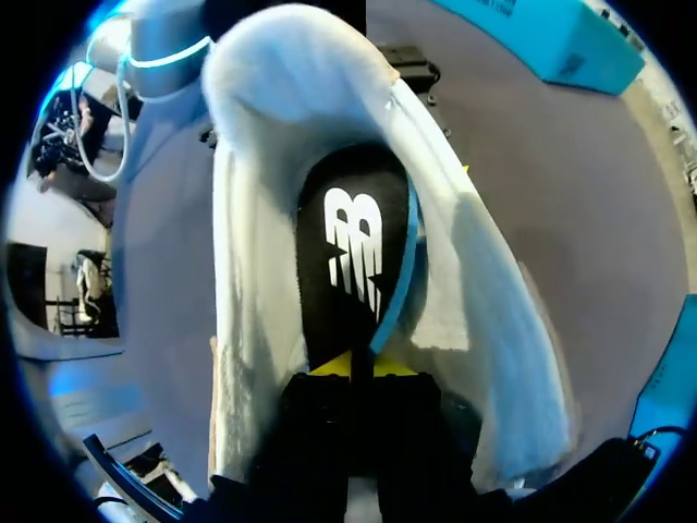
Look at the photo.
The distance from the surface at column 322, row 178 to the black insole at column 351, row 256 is 40 mm.
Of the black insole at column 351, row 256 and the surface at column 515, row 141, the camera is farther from the surface at column 515, row 141.
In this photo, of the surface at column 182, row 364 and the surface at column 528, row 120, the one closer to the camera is the surface at column 528, row 120.
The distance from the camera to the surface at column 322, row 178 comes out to 102 mm.
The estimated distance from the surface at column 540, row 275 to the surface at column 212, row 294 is 243 mm.
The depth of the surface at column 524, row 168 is 130 mm.
